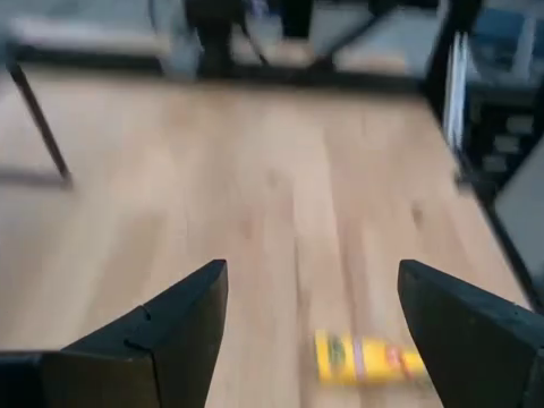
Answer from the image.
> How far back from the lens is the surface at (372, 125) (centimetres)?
55.2 cm
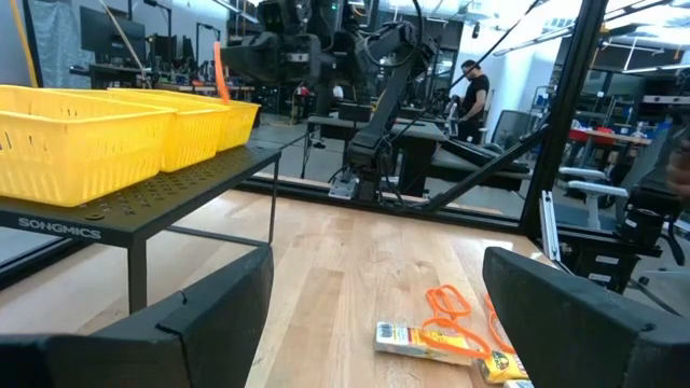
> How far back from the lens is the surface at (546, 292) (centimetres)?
7.8 cm
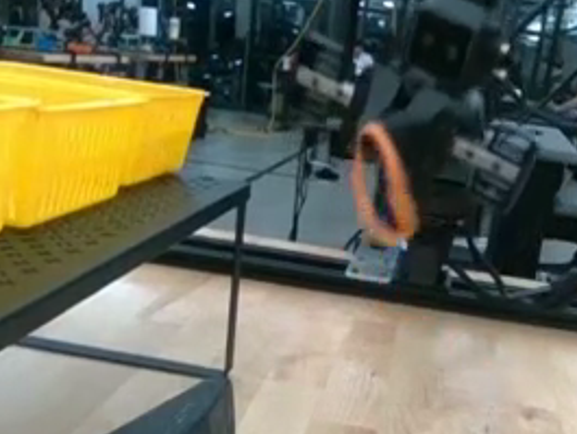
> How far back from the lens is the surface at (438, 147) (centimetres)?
45.9 cm
